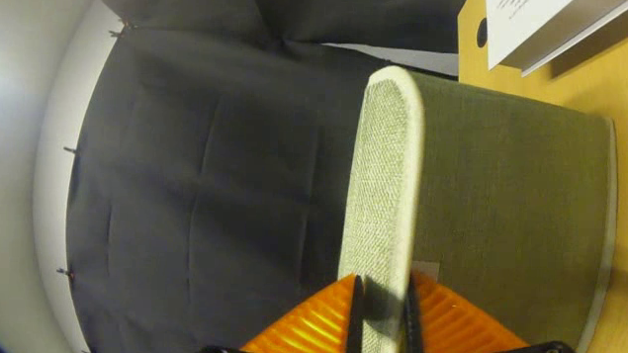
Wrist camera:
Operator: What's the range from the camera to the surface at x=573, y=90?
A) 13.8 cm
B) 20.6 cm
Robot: B
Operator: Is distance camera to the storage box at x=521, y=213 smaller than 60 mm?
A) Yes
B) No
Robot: B
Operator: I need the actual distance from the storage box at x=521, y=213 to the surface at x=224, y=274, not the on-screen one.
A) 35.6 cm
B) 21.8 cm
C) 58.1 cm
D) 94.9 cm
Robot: D
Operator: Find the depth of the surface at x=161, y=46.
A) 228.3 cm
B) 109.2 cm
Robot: B
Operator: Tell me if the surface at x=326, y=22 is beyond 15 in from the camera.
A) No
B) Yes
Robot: B
